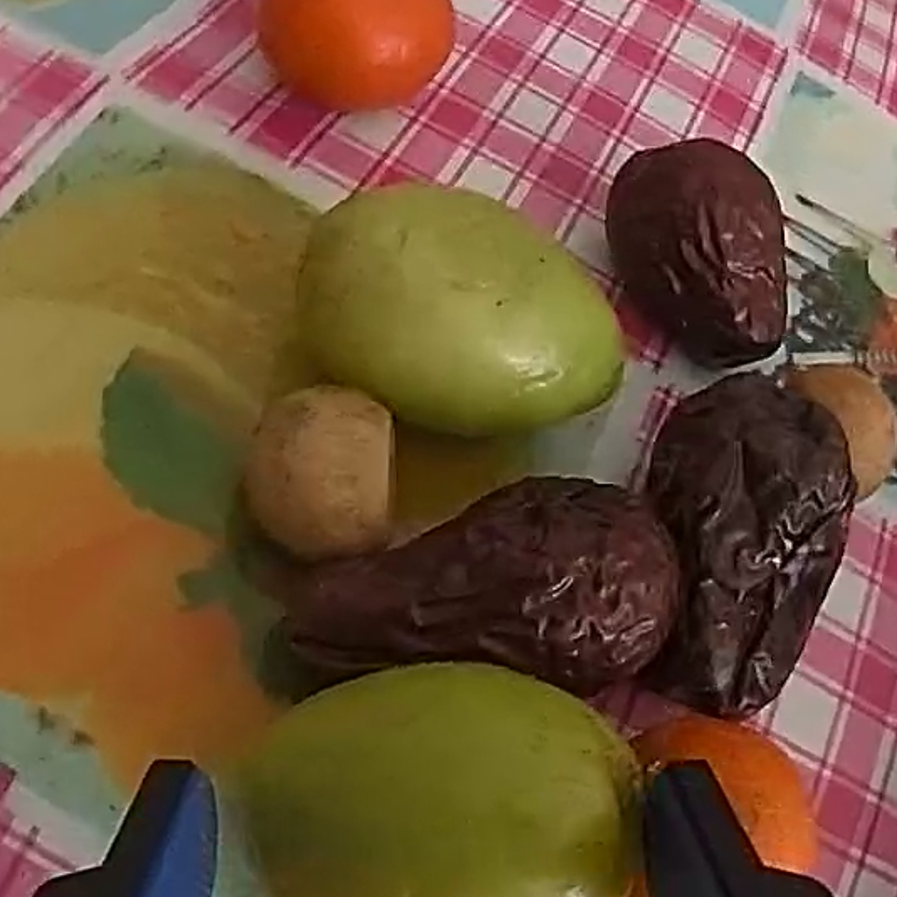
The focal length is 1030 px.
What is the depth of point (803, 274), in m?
0.214
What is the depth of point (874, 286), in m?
0.219
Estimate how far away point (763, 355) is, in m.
0.184
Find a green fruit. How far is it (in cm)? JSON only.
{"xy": [439, 818], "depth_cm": 10.8}
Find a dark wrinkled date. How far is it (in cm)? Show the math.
Location: (551, 583)
Endpoints: (312, 569), (679, 593)
Size in the image = sqrt((679 - 312)**2 + (593 - 569)**2) = 368 px
True size ~ 5.0 cm
Distance = focal length * true size / size in the image = 1030 * 5.0 / 368 = 14.0 cm
